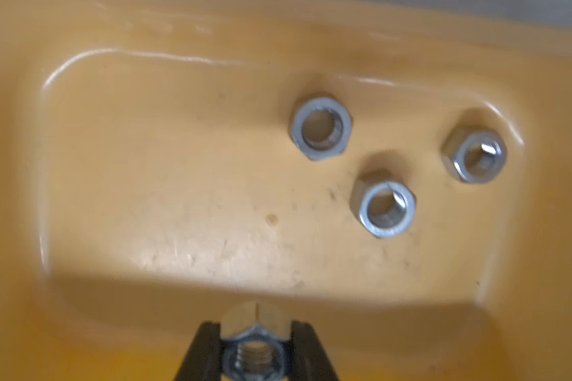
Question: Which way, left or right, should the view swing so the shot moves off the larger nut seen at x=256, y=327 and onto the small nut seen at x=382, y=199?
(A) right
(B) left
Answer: A

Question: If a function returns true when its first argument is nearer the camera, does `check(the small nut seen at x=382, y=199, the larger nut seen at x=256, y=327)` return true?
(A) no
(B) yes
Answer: A

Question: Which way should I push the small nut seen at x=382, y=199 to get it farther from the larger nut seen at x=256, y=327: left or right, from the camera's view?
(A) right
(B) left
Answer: A

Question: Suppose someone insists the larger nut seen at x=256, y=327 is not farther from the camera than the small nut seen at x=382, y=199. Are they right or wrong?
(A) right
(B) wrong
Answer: A

